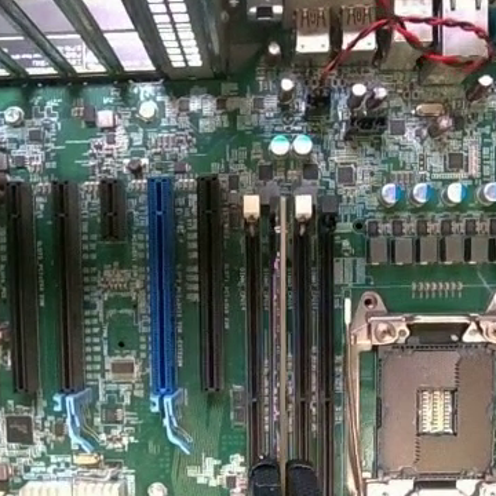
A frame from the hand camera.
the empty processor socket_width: 5 centimeters.
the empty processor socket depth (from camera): 23 centimeters.
